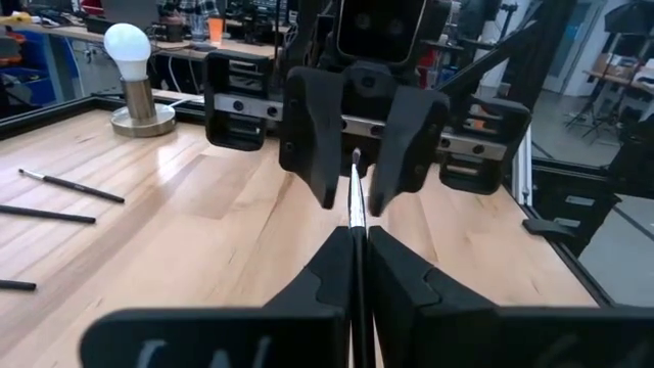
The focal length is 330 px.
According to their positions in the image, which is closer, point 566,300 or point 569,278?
point 566,300

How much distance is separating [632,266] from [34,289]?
254.3 cm

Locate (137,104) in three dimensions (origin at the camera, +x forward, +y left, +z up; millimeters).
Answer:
(514, 301, 129)

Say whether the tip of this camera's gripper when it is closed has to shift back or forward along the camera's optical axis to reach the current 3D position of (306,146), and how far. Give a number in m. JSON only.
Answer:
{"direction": "forward", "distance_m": 0.070}

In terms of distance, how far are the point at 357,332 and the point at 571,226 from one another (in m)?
0.67

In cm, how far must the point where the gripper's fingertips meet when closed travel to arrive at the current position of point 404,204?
33.6

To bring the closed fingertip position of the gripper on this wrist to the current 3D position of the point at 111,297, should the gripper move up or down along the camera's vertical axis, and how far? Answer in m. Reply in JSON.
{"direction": "down", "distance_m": 0.065}

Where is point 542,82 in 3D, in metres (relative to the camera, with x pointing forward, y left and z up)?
(0.502, -0.325, 0.160)

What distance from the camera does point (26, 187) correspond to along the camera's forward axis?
0.35 meters

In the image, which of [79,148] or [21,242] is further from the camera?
[79,148]

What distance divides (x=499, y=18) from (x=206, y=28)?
2.77 m

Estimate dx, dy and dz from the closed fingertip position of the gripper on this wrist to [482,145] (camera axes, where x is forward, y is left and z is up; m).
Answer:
(0.080, -0.078, 0.043)

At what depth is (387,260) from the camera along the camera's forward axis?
8.0 centimetres

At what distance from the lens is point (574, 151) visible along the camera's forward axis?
10.554ft

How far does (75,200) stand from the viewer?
1.139 ft

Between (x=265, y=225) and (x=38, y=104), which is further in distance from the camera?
(x=38, y=104)

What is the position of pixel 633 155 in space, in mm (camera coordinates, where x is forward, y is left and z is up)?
(546, -505, 52)

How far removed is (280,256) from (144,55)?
0.38 m

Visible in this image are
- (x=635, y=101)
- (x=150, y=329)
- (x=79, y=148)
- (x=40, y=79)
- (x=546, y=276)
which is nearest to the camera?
(x=150, y=329)

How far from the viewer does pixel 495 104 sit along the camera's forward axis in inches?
7.00

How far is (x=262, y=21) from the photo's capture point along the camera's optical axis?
2.38 m

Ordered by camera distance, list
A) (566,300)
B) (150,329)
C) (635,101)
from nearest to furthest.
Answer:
(150,329), (566,300), (635,101)

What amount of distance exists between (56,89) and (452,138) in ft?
9.95

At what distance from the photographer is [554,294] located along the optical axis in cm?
31.8

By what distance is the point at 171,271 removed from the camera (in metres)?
0.28

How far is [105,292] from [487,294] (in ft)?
1.06

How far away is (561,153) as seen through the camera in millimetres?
3139
